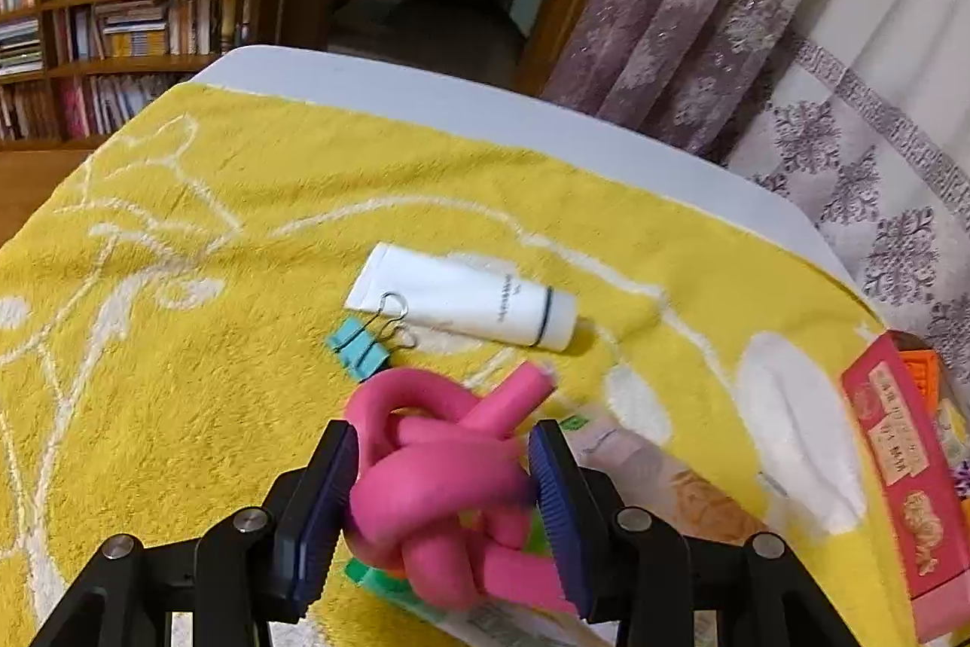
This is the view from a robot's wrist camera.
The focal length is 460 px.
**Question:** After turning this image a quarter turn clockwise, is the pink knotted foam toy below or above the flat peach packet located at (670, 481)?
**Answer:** Above

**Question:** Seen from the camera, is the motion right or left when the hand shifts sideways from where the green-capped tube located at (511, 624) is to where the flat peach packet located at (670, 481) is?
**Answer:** Right

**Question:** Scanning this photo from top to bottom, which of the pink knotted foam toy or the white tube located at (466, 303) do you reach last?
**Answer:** The pink knotted foam toy

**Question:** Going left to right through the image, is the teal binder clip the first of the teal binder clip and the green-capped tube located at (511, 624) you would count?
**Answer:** Yes

